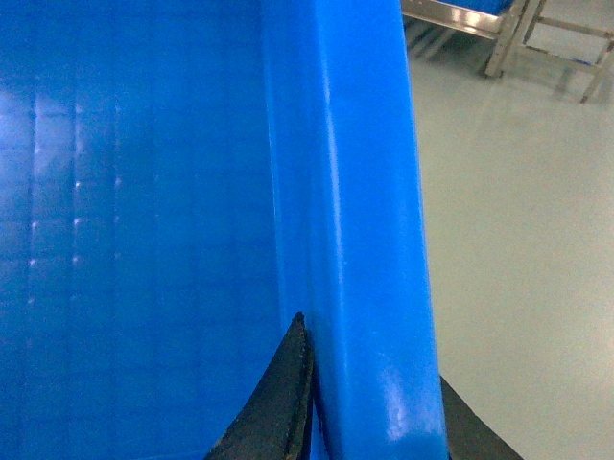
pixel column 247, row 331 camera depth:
20.9 cm
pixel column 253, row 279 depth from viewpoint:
21.4 cm
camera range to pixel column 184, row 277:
21.1 cm
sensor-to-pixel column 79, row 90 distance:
22.5 cm
